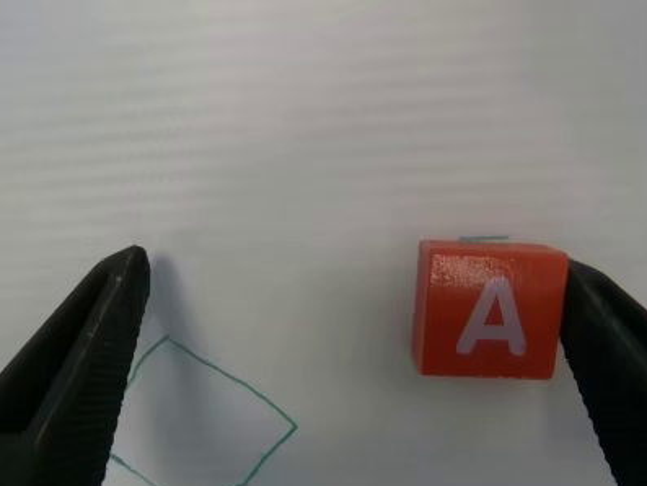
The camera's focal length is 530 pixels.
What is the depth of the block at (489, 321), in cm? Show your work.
Physical span ≈ 3.0 cm
Endpoints: (486, 376), (494, 242)
Span in the image = √((494 − 486)² + (376 − 242)²) = 134 px
Depth = focal length × physical span / span in the image = 530 × 3.0 / 134 = 11.9 cm
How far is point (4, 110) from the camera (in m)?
0.126
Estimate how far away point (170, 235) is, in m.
0.130
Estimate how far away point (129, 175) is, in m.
0.128
